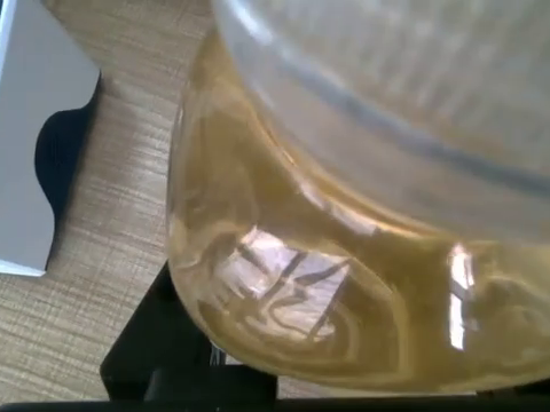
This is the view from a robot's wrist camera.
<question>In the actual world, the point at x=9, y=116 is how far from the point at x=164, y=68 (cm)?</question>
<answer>8.5 centimeters.</answer>
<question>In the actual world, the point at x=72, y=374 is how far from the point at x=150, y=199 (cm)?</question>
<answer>8.0 centimeters.</answer>
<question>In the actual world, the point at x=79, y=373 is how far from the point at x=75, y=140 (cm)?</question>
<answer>10.0 centimeters.</answer>
